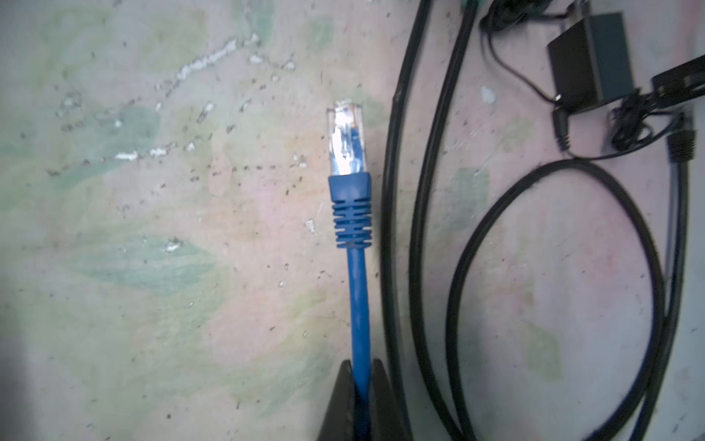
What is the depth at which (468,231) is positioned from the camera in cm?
15.7

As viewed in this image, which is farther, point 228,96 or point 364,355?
point 228,96

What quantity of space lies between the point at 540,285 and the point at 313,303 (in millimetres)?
156

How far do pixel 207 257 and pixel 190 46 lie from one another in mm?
92

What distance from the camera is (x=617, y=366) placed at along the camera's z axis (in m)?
0.195

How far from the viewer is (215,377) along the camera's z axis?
11.9cm

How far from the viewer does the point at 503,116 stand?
0.164 m

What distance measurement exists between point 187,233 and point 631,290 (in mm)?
314

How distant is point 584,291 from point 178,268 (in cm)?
26.3

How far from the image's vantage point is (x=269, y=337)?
125 millimetres

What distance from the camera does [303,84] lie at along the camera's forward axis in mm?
130

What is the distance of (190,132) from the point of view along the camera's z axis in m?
0.116

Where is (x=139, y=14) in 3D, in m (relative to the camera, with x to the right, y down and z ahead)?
(-0.098, -0.090, 0.111)

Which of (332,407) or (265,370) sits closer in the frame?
(332,407)

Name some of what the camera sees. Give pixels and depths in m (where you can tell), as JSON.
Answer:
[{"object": "clear plug", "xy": [345, 140]}, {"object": "blue cable", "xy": [358, 298]}, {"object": "bench", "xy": [133, 267], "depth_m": 0.110}, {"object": "ribbed boot", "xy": [351, 213], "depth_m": 0.077}]

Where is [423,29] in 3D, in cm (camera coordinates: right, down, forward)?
(3.9, -11.2, 14.8)

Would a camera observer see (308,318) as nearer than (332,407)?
No

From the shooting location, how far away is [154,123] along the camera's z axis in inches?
4.41
